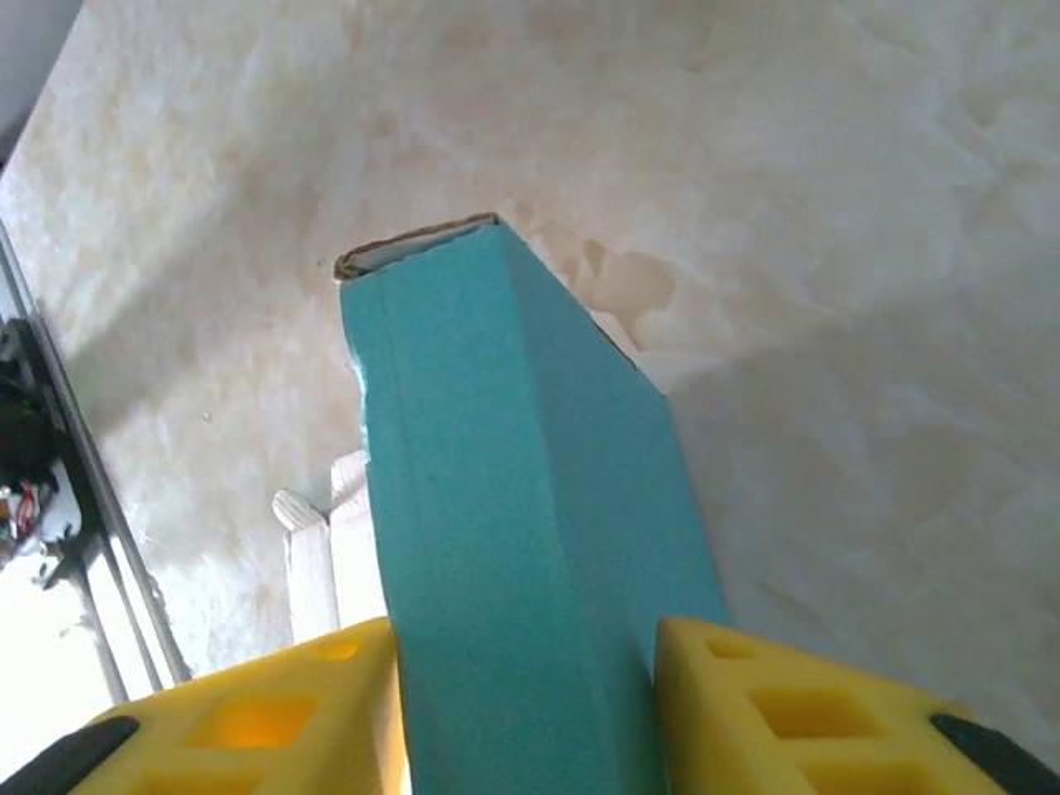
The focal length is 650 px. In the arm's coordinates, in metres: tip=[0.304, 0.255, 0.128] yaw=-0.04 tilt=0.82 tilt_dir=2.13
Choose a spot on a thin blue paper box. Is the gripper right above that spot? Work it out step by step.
Thin blue paper box: at (539, 530)
Where the gripper would land: (534, 650)
Error right in the image ≈ 0.009 m
Error up in the image ≈ 0.017 m
Image right, in the arm's axes = (cos(yaw), sin(yaw)) = (cos(-0.04), sin(-0.04)) = (0.999, -0.040)
Image up, in the arm's axes = (-sin(yaw), cos(yaw)) = (0.040, 0.999)
Move = error right * image right + error up * image up = 0.009 * (0.999, -0.040) + 0.017 * (0.040, 0.999) = (0.010, 0.017) m
Target = tip + move = (0.304, 0.255) + (0.010, 0.017) = (0.314, 0.272) m
Distance to move = sqrt(0.010^2 + 0.017^2) = 0.01972 m
Lined up (within 0.02 m)? 0.01972 < 0.02, so yes
